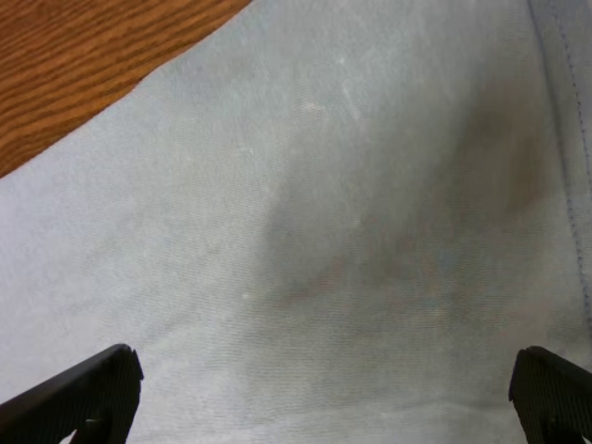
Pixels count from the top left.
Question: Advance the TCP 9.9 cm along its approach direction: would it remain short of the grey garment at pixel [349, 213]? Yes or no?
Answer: no

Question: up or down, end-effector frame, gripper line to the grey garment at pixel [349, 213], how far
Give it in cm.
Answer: 1.2 up

